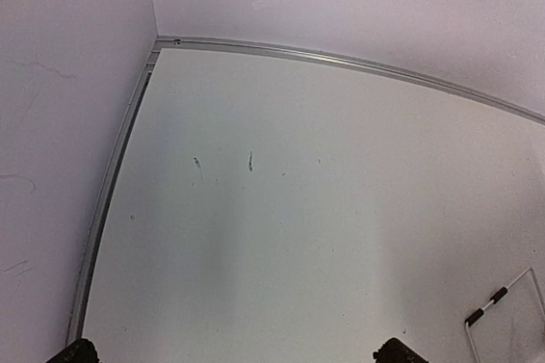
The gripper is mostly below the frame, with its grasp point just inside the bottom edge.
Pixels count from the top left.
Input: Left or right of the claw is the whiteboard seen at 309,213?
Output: Right
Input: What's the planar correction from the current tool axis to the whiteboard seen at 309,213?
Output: Right 0.076 m, then down 0.088 m
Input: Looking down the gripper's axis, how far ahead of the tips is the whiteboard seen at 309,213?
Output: 0.254 m
